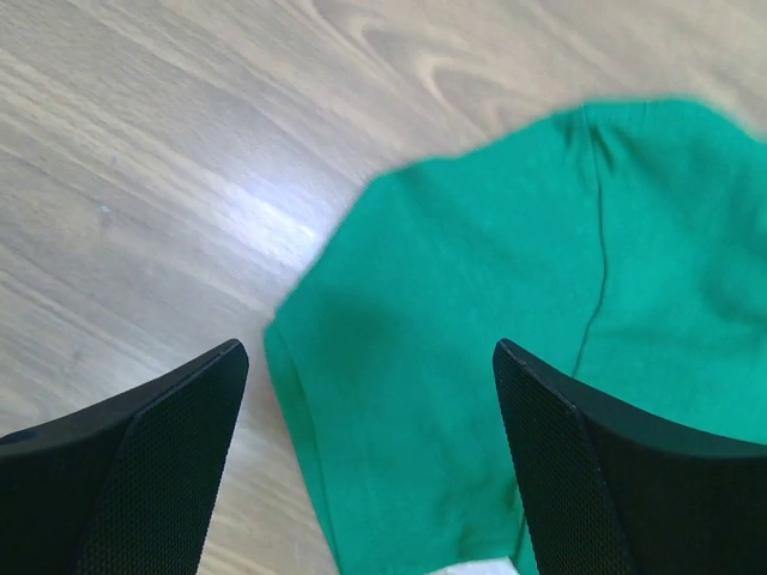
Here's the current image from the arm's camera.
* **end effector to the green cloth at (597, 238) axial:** 7.5 cm
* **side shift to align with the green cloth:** Right 10.3 cm
